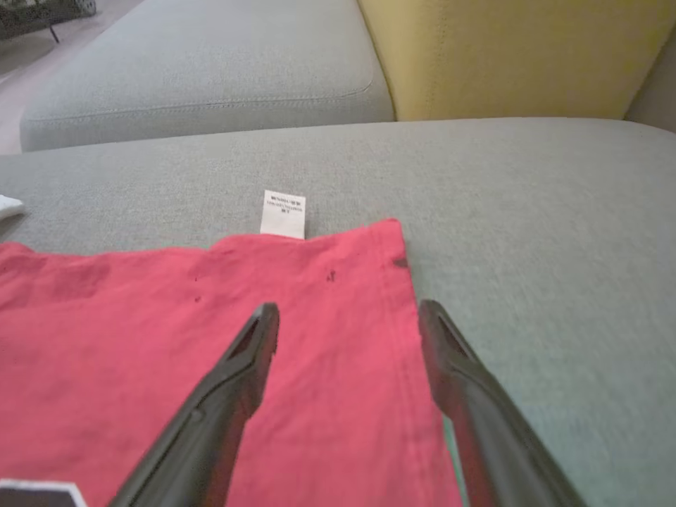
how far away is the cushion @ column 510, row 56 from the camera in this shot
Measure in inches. 14.8 inches
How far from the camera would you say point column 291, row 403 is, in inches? 6.0 inches
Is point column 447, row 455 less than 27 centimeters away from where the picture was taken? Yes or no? Yes
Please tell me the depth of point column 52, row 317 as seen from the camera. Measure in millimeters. 186 millimeters
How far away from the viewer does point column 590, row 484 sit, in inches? 5.2 inches
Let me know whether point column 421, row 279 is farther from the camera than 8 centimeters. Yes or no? Yes
